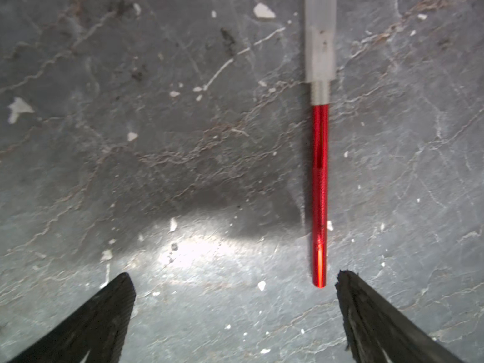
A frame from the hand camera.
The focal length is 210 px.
> Relative to the gripper, how far over to the left or right is the red knife at pixel <320, 197>? I need it in mm.
right: 42
> Advance the TCP 10 millimetres along its approach direction: would it remain short of the red knife at pixel <320, 197>?
yes
> Up or down in my own frame, to aim at the red knife at pixel <320, 197>?
up
